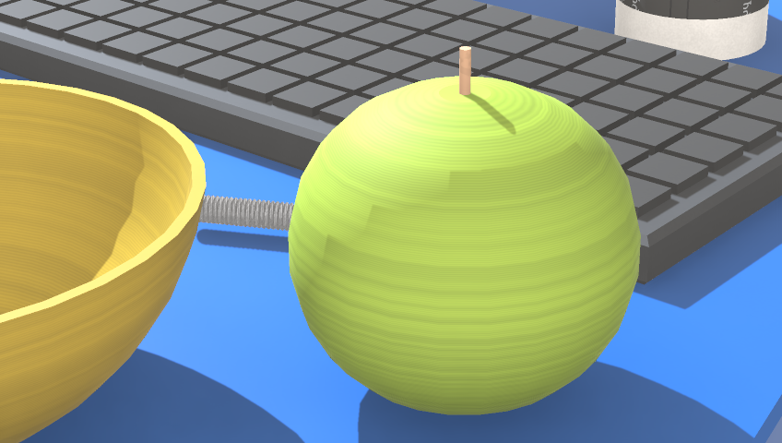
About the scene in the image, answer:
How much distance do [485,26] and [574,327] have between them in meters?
0.240

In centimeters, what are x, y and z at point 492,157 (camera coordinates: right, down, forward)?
(2.1, -1.3, 37.1)

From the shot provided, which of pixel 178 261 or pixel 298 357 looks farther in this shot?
pixel 298 357

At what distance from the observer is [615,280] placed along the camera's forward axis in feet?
1.253

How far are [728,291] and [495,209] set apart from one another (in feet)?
0.384

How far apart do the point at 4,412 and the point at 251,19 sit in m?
0.276

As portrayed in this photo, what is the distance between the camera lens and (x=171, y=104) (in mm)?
560

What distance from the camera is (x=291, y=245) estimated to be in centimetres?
39.5

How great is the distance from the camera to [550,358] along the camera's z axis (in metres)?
0.378

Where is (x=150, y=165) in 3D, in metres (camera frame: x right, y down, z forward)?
(-0.057, -0.013, 0.429)

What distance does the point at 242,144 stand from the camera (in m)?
0.545

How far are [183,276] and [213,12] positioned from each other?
0.168m

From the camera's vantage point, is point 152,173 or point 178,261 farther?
point 152,173

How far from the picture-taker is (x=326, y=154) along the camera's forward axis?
38.9 cm

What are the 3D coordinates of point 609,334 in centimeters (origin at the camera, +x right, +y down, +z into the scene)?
(4.7, 2.4, 39.0)

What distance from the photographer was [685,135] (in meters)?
0.520

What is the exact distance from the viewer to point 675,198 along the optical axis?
479 millimetres

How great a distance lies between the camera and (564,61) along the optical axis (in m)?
0.569

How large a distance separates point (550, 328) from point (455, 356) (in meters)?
0.021

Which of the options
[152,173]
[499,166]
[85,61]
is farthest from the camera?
[85,61]

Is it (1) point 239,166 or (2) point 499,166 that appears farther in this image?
(1) point 239,166

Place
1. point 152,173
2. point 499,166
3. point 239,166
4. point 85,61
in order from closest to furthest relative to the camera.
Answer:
point 499,166, point 152,173, point 239,166, point 85,61
